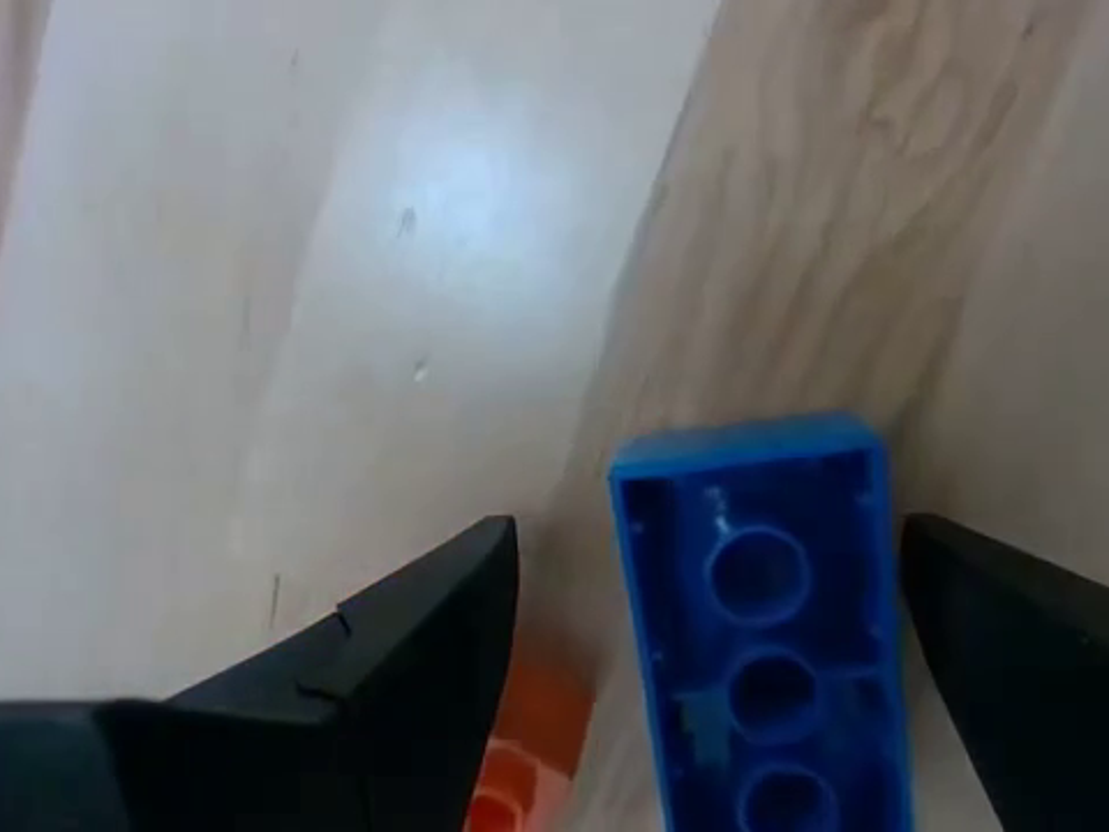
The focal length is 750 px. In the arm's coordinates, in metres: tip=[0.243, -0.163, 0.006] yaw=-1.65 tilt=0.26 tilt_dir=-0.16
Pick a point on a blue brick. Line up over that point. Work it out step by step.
Blue brick: pixel (761, 671)
Where the gripper would land: (708, 553)
Gap right in the image ≈ 0.005 m
Gap up in the image ≈ -0.011 m
Image right, in the arm's axes = (cos(yaw), sin(yaw)) = (cos(-1.65), sin(-1.65)) = (-0.079, -0.997)
Image up, in the arm's axes = (-sin(yaw), cos(yaw)) = (0.997, -0.079)
Move = gap right · image right + gap up · image up = 0.005 · (-0.079, -0.997) + (-0.011) · (0.997, -0.079) = (-0.011, -0.004) m
Goal = tip + move = (0.243, -0.163) + (-0.011, -0.004) = (0.232, -0.167) m
Length of the move = √((-0.011)² + (-0.004)²) = 0.012 m
Lined up already (within 0.02 m)? 0.012 < 0.02, so yes
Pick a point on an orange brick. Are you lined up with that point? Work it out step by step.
Orange brick: pixel (523, 775)
Where the gripper would land: (708, 553)
Gap right in the image ≈ -0.028 m
Gap up in the image ≈ -0.029 m
Image right, in the arm's axes = (cos(yaw), sin(yaw)) = (cos(-1.65), sin(-1.65)) = (-0.079, -0.997)
Image up, in the arm's axes = (-sin(yaw), cos(yaw)) = (0.997, -0.079)
Move = gap right · image right + gap up · image up = -0.028 · (-0.079, -0.997) + (-0.029) · (0.997, -0.079) = (-0.027, 0.030) m
Goal = tip + move = (0.243, -0.163) + (-0.027, 0.030) = (0.216, -0.133) m
Length of the move = √((-0.027)² + 0.030²) = 0.040 m
Lined up (within 0.02 m)? 0.040 ≥ 0.02, so no
